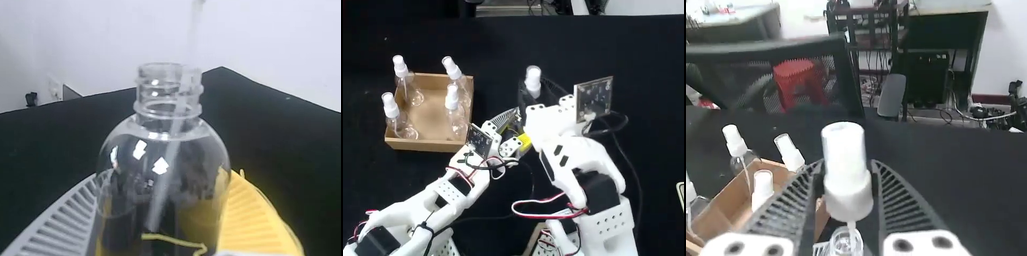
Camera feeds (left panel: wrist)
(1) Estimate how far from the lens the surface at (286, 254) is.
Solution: Depth: 8 cm.
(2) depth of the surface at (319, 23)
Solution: The camera is 64 cm from the surface at (319, 23).
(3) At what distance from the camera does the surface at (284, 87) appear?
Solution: 72 cm from the camera.
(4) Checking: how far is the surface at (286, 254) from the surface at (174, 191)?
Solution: 3 cm or so.
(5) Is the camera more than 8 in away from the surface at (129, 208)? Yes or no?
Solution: no
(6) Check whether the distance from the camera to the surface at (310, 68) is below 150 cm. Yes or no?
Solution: yes
